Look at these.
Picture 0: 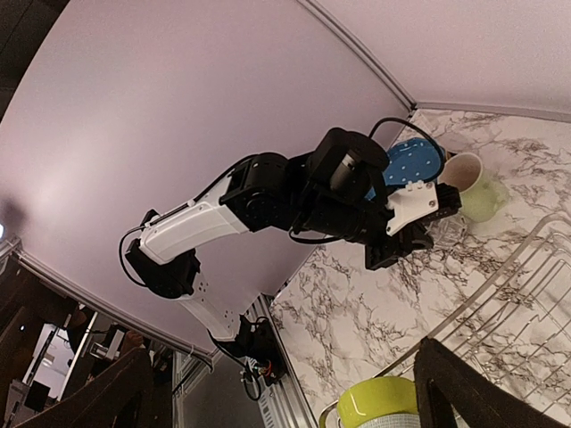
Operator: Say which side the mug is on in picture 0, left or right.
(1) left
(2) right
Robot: (2)
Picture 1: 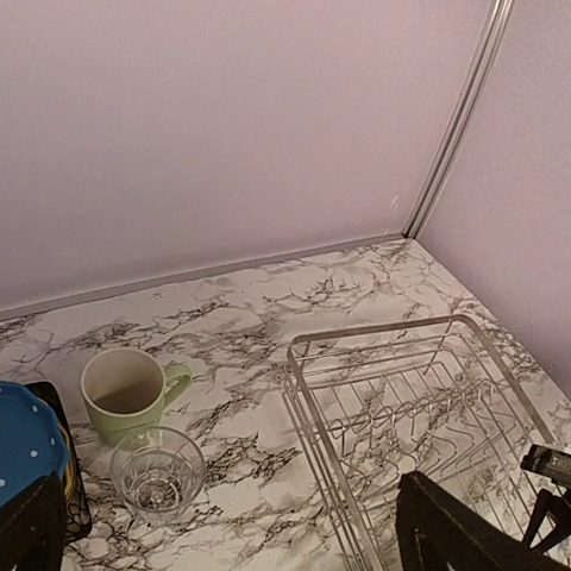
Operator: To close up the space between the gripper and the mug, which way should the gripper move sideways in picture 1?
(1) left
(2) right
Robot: (1)
